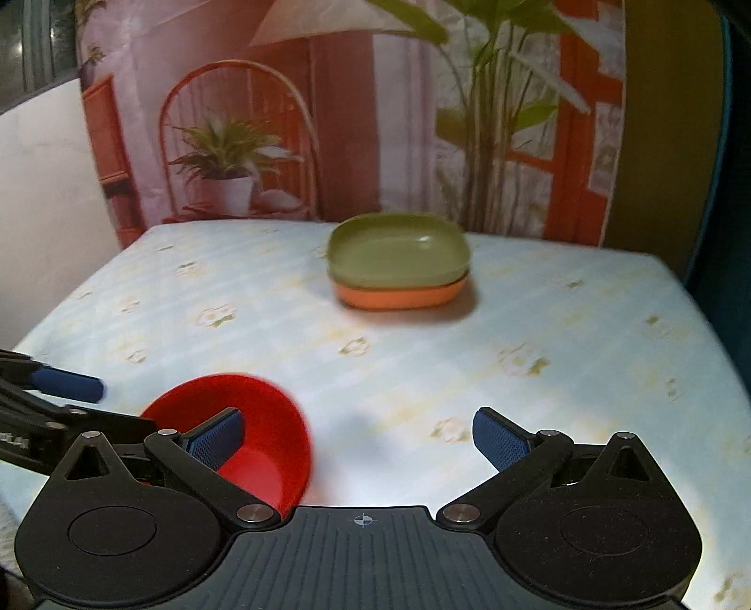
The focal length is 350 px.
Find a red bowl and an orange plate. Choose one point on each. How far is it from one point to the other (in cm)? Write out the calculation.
Red bowl: pixel (270, 467), depth ≈ 20.8 cm
Orange plate: pixel (421, 297), depth ≈ 33.5 cm
Offset in the image plane ≈ 16.6 cm
Depth offset = 33.5 - 20.8 = 12.7 cm
Distance = √(offset in the image plane² + depth offset²) = √(16.6² + 12.7²) = 20.9 cm
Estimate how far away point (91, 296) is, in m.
0.438
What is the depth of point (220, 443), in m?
0.108
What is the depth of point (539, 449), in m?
0.078
